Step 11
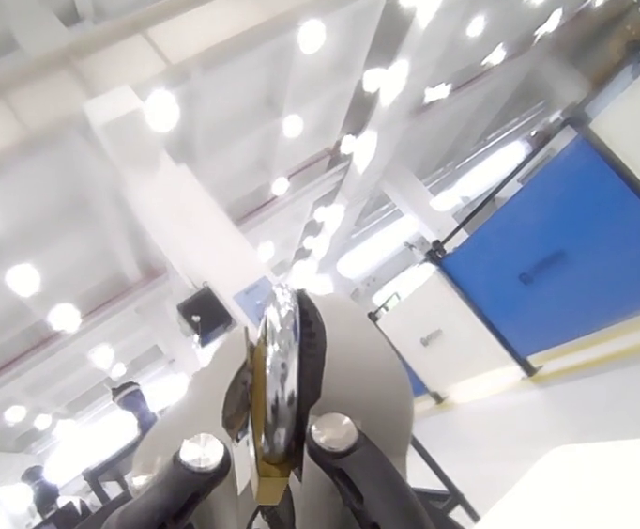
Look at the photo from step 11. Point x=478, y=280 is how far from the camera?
3.61 m
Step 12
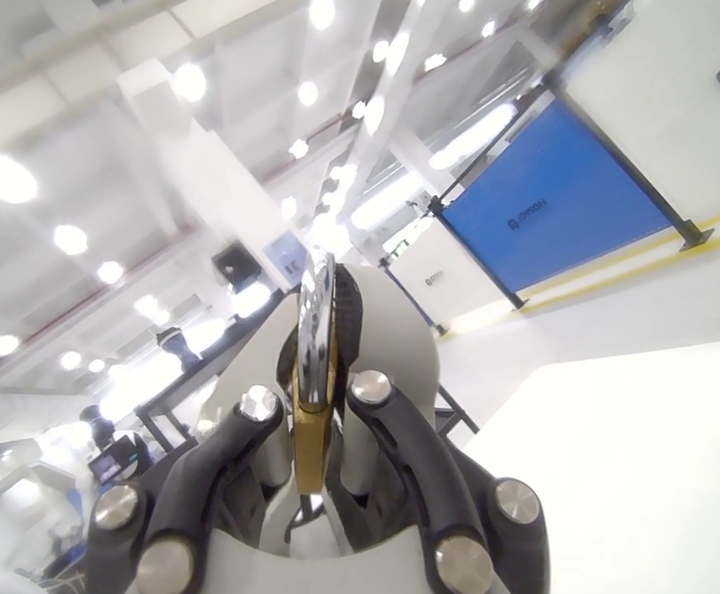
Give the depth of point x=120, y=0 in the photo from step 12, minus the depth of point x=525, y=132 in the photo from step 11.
-3.54 m
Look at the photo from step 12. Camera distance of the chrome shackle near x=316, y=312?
0.11 m
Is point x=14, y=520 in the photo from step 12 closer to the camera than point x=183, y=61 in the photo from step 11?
No
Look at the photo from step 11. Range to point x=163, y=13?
3.26 m
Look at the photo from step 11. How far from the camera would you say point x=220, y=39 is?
3.27 m
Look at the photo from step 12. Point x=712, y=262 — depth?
1.87 m
